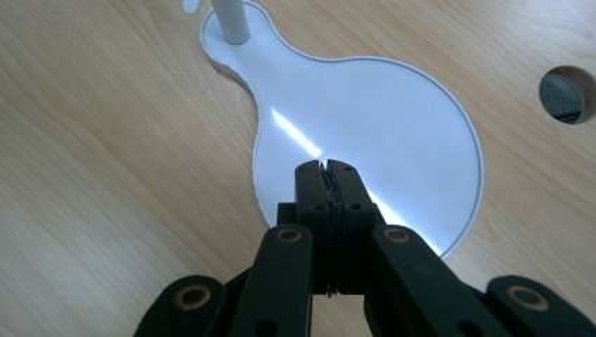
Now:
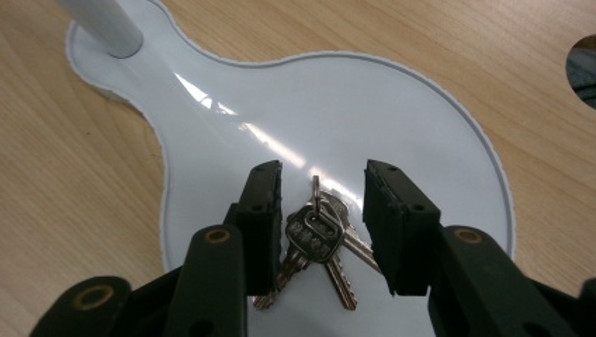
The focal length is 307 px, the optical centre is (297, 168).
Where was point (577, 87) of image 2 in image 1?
[545, 102]
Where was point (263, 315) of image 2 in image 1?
hidden
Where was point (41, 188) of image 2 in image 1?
[171, 125]
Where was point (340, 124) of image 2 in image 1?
[376, 106]
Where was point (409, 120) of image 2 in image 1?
[422, 109]
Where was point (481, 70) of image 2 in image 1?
[478, 82]
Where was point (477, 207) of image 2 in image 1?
[459, 171]
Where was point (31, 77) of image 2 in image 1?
[169, 51]
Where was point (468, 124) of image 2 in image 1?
[462, 117]
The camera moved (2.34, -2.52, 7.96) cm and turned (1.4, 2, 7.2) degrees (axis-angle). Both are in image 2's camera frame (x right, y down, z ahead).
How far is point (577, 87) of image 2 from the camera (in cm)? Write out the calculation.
Match in image 1: (545, 102)
Lens distortion: small
With the camera's turn undone = (545, 102) rotated by (-1.4, -2, -7.2) degrees = (517, 83)
Shift in x = 517 - 577 = -60 px
Pixels from centre = 517 - 297 = 220 px
Depth = (focal length × move right - pixels from centre × move ahead) / shift = (307 × 2.34 - 220 × 7.96) / (-60) = (718.38 - 1751.2) / (-60) = -1032.82 / (-60) = 17.2 cm
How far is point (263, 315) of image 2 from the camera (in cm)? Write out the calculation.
Match in image 1: hidden, so can't triangulate
Estimated depth ≈ 13.9 cm
